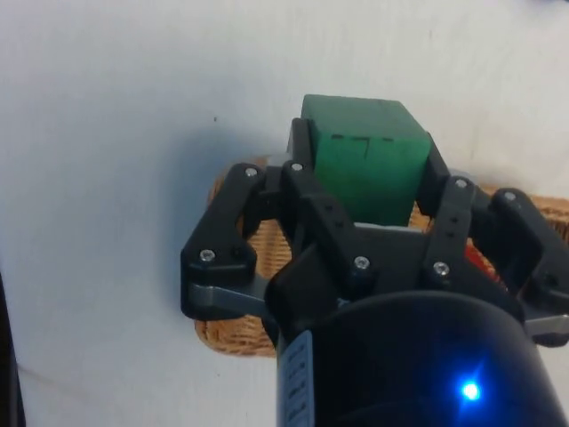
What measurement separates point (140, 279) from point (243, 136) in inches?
6.62

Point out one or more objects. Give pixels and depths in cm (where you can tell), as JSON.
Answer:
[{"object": "basket", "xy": [233, 338], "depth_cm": 46.8}, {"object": "green block", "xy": [364, 165]}]

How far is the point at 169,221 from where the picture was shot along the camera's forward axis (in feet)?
1.509

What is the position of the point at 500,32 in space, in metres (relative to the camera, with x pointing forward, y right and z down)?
(0.394, 0.154, -0.138)

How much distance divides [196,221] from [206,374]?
186 mm

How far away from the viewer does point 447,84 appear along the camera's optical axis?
41.2cm

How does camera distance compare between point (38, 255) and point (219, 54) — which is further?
point (38, 255)

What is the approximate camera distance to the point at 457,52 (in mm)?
399

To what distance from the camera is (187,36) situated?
38.2 centimetres

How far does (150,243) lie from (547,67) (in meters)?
0.347

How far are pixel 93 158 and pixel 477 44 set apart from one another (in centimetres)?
30.3

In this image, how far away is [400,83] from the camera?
409mm

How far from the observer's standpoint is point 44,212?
44.9 cm

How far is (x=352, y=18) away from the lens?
382mm

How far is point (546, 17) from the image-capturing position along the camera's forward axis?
1.279 feet

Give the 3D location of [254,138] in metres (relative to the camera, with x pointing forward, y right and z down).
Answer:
(0.425, -0.025, -0.067)

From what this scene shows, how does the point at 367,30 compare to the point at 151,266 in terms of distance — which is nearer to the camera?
the point at 367,30
